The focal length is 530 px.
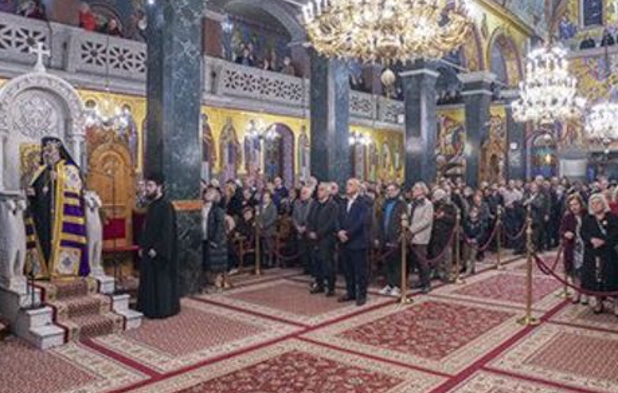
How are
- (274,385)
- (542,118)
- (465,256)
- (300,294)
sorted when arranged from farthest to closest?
(542,118)
(465,256)
(300,294)
(274,385)

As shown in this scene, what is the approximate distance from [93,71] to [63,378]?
10032 mm

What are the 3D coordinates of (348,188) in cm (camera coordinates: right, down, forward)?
(58, -12, 761)

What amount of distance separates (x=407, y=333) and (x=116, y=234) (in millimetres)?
5407

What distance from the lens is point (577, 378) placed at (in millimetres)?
4365

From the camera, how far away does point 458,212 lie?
876 cm

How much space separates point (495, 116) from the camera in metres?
21.2

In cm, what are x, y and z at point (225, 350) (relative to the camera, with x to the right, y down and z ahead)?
(-82, 153, 533)

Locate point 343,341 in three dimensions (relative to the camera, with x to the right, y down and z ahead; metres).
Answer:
(0.37, 1.52, 5.57)

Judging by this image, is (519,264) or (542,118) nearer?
(519,264)

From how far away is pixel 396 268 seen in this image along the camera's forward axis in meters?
8.60

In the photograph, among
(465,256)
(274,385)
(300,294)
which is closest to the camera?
(274,385)

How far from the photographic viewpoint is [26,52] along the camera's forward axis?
11.8 m

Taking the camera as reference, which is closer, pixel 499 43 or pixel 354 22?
pixel 354 22

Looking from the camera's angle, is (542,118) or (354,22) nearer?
(354,22)

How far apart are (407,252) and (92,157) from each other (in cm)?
534

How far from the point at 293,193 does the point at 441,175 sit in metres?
13.3

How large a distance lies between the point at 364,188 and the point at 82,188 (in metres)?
4.48

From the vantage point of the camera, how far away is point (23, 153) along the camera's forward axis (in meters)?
6.82

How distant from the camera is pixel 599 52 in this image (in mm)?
19352

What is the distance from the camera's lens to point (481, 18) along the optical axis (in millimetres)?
13927

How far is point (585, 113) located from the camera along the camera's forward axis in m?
19.2

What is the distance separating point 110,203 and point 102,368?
4505mm
